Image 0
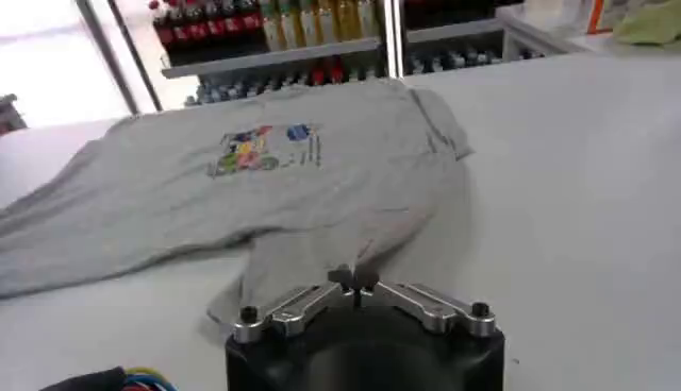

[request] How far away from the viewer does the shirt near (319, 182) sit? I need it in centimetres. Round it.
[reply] Looks like 40 centimetres.
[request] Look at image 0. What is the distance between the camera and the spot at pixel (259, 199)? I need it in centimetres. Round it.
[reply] It's 39 centimetres away.
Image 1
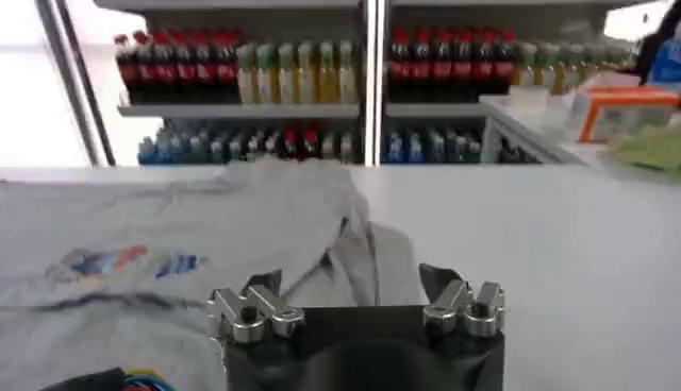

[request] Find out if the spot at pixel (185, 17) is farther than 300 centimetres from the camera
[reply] no
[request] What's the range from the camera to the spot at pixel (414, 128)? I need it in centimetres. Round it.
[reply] 146 centimetres or so.
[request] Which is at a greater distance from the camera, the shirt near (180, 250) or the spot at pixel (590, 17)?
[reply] the spot at pixel (590, 17)
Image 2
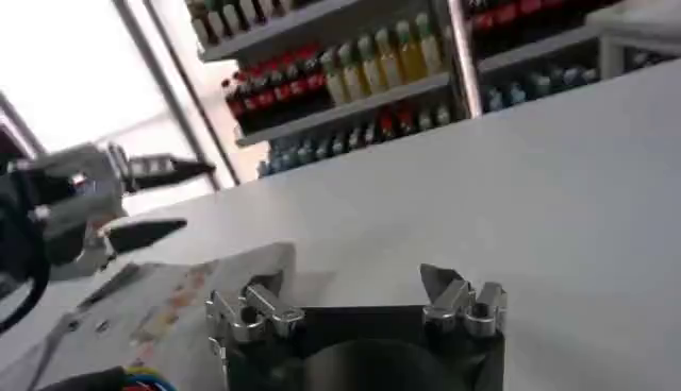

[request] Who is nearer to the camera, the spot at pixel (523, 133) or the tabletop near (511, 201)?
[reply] The tabletop near (511, 201) is closer to the camera.
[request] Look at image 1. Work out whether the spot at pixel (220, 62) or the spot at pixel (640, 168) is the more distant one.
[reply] The spot at pixel (220, 62) sits farther back.
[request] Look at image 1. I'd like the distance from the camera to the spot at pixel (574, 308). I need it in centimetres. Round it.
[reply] About 29 centimetres.
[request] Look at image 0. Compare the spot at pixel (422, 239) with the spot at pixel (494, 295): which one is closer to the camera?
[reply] The nearer one is the spot at pixel (494, 295).
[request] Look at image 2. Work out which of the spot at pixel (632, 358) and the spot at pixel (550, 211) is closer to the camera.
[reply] The nearer one is the spot at pixel (632, 358).
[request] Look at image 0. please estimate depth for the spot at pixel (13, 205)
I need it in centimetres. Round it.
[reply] Roughly 46 centimetres from the viewpoint.
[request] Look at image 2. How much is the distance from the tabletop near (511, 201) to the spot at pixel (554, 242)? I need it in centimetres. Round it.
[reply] Around 7 centimetres.
